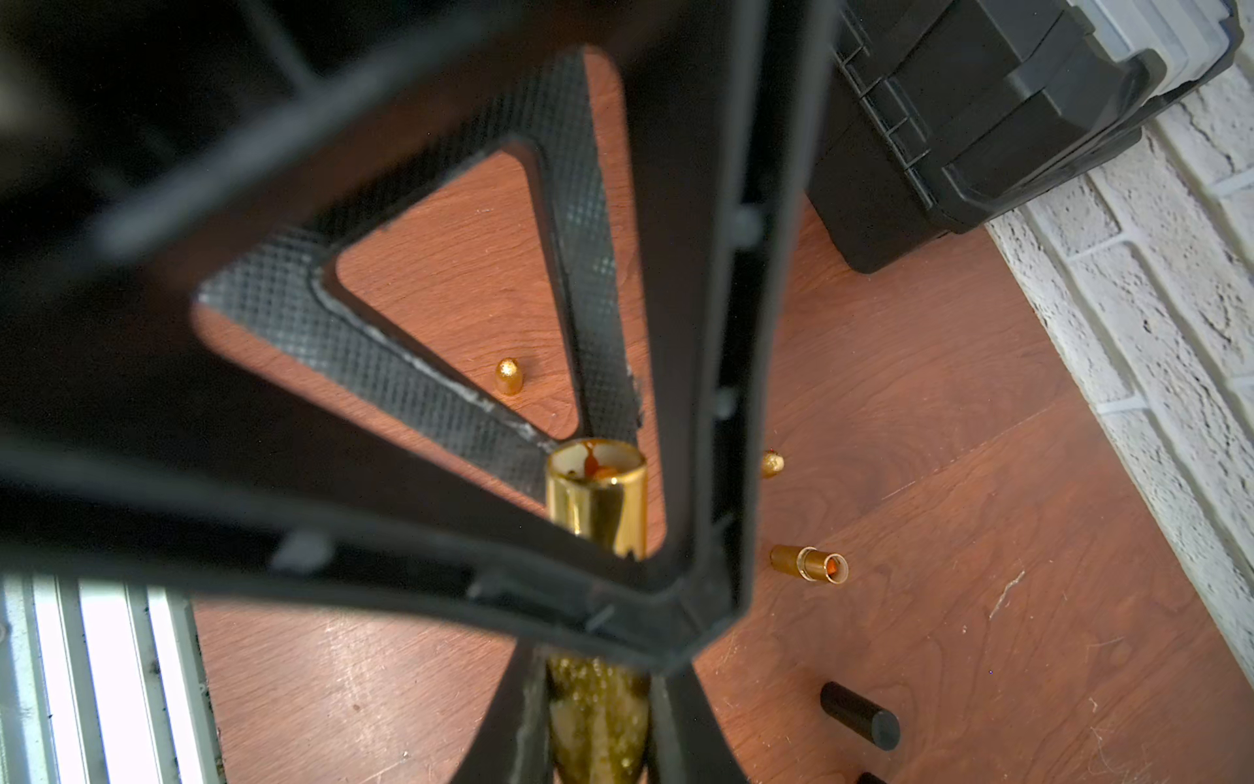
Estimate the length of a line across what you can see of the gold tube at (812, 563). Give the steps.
Real size: about 5.3 cm
Opposite edges: (770, 559), (848, 568)
Apparent size = sqrt((848 - 770)^2 + (568 - 559)^2) = 79 px
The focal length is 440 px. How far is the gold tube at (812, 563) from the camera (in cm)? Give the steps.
Depth = focal length * real size / apparent size = 440 * 5.3 / 79 = 29.5 cm
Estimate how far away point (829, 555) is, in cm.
27.4
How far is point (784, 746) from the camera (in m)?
0.292
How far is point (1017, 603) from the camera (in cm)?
34.9
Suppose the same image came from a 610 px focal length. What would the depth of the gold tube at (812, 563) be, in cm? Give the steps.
Depth = focal length * real size / apparent size = 610 * 5.3 / 79 = 40.9 cm
